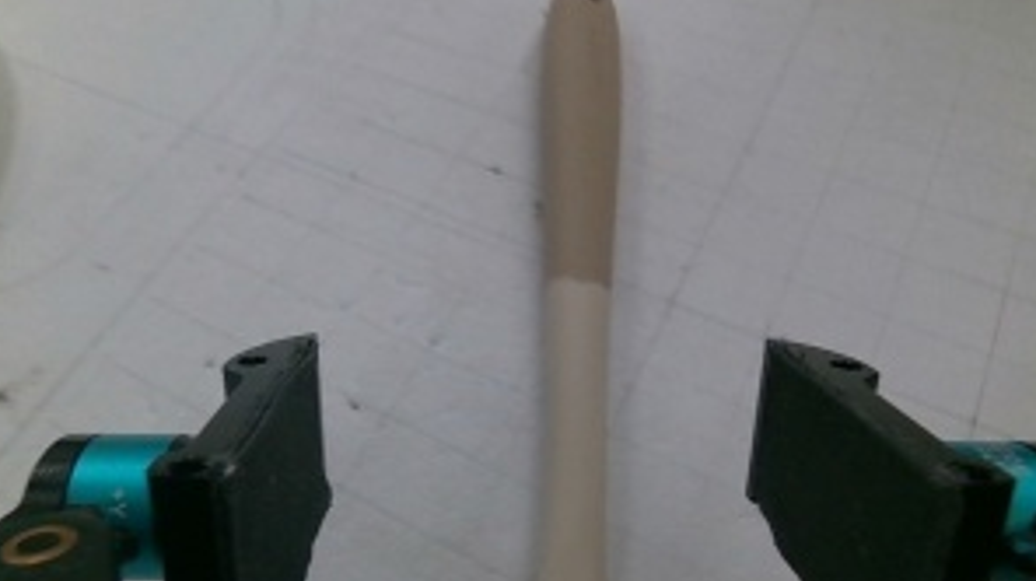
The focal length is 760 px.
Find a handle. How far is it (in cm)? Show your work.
Location: (582, 43)
Edges: (544, 127), (617, 127)
Apparent size = 617 - 544 = 73 px
Real size ~ 2.0 cm
Depth = focal length * real size / apparent size = 760 * 2.0 / 73 = 20.8 cm
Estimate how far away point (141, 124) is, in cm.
23.3
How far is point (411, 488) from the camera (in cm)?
17.1
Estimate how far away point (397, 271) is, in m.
0.200
